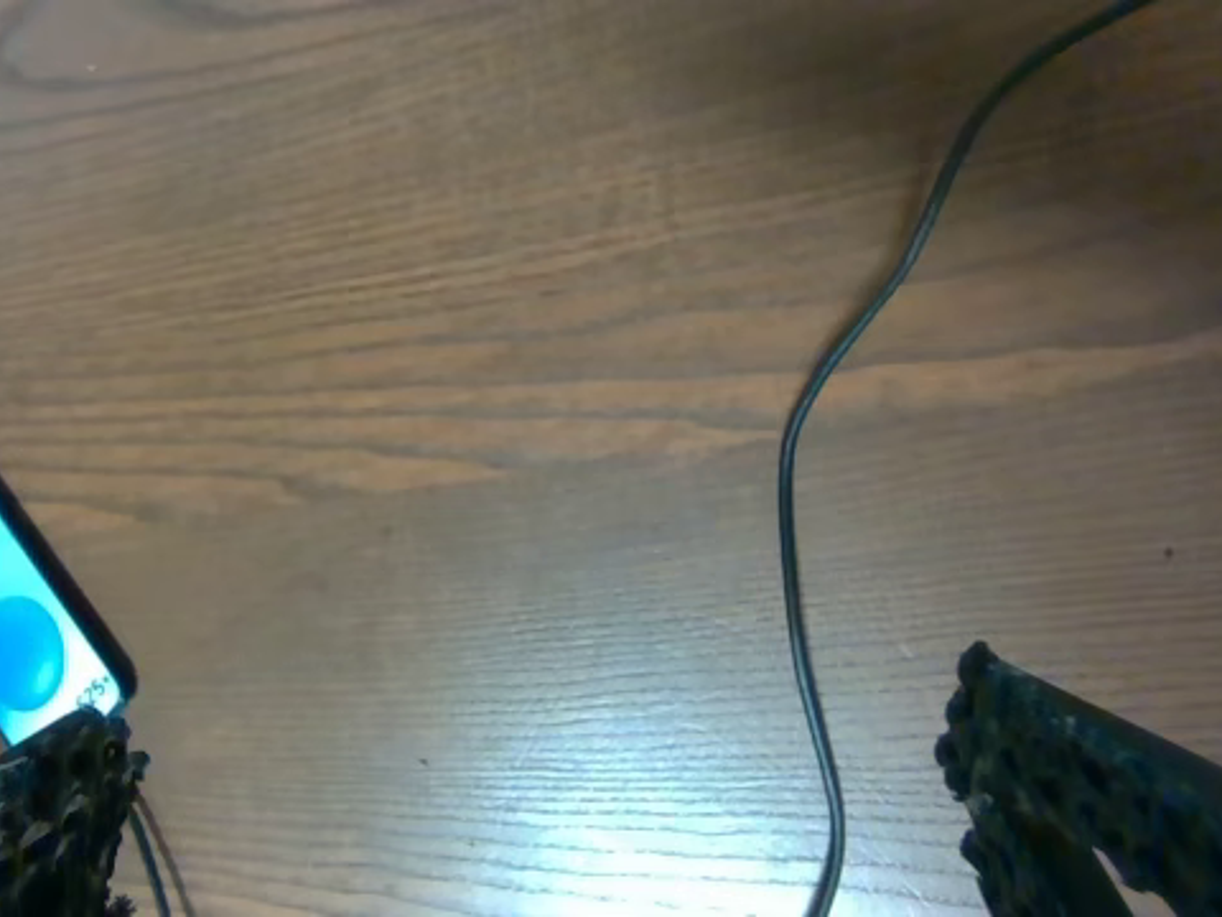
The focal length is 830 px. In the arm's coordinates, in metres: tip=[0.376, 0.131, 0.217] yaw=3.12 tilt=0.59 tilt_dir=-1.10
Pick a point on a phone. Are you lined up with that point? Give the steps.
Phone: at (39, 658)
Where the gripper would land: (688, 600)
Offset right in the image: about -0.297 m
Offset up in the image: about -0.037 m
Image right, in the arm's axes = (cos(yaw), sin(yaw)) = (cos(3.12), sin(3.12)) = (-1.000, 0.022)
Image up, in the arm's axes = (-sin(yaw), cos(yaw)) = (-0.022, -1.000)
Move = offset right * image right + offset up * image up = -0.297 * (-1.000, 0.022) + (-0.037) * (-0.022, -1.000) = (0.298, 0.030) m
Goal = tip + move = (0.376, 0.131) + (0.298, 0.030) = (0.674, 0.161) m
Distance to move = sqrt(0.298^2 + 0.030^2) = 0.300 m
Lined up (within 0.02 m)? 0.300 >= 0.02, so no
